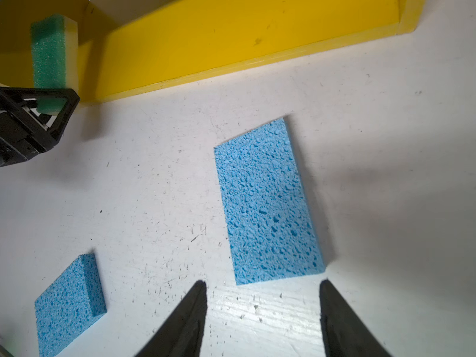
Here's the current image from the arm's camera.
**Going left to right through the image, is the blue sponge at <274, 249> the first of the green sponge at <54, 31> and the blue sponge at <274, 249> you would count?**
No

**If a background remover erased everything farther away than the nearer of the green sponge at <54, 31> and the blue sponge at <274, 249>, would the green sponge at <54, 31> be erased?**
Yes

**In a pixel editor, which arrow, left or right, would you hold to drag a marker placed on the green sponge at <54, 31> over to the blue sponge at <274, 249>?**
Right

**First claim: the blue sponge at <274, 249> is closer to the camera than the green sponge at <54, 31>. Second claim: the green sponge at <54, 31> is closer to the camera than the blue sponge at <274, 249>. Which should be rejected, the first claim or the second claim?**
The second claim

